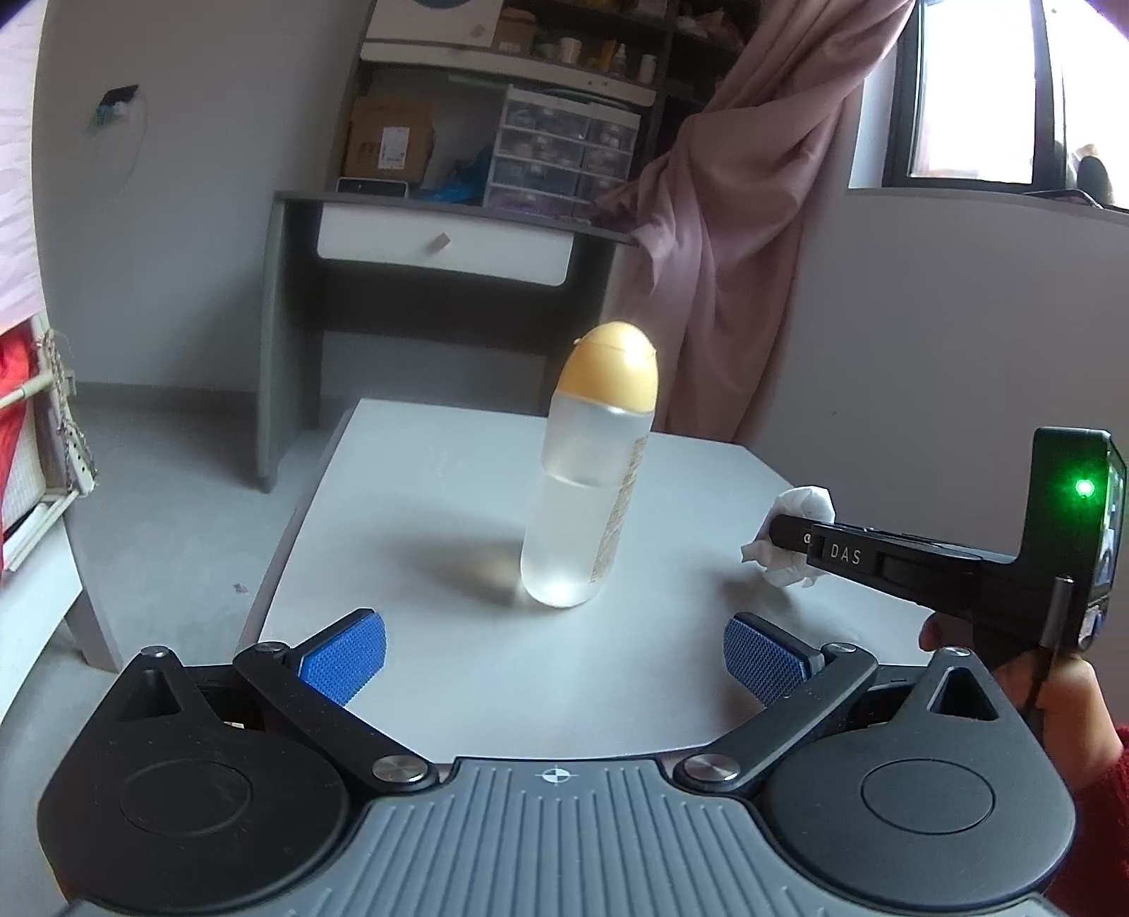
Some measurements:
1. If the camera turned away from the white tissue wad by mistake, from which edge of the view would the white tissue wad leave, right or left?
Right.
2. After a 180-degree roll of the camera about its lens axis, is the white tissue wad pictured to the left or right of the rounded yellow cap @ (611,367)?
Left.
